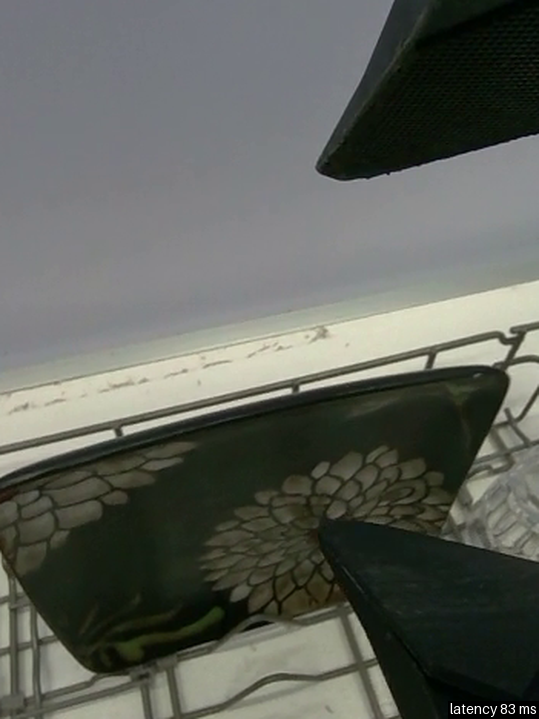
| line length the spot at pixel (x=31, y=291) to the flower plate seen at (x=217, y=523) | 24.4 cm |
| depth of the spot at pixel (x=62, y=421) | 41.5 cm |
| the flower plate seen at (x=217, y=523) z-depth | 26.5 cm |
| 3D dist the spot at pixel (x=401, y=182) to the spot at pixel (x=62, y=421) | 29.7 cm |
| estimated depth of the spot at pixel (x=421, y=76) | 9.3 cm |
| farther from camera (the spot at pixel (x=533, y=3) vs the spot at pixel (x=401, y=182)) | the spot at pixel (x=401, y=182) |
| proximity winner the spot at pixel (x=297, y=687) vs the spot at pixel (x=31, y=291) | the spot at pixel (x=297, y=687) |
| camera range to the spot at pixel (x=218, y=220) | 42.0 cm |
